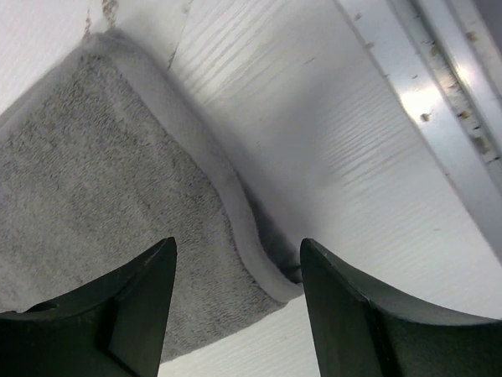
Q: What left-right shift would put the TCP in line with the grey towel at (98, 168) in inches? Answer in JSON. Count left as positive.
A: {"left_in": 3.1}
Q: depth of the grey towel
[inches] Answer in JSON.
A: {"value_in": 7.3}
